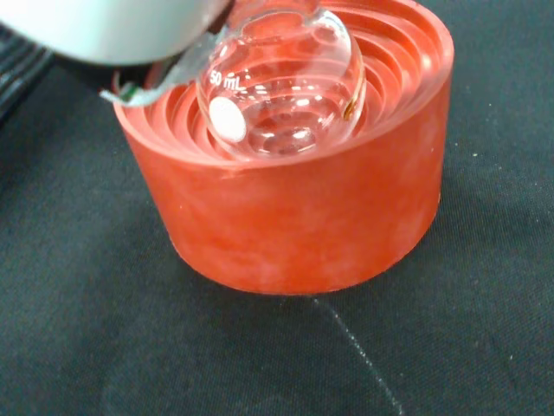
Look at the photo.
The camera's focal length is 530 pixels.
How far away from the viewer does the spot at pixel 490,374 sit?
12.5 cm.
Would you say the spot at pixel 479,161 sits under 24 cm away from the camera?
Yep.
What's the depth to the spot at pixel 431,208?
15.9 cm.
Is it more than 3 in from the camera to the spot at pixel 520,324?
Yep.
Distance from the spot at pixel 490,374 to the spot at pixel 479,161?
7.9 cm.
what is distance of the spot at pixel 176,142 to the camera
14.5 cm.
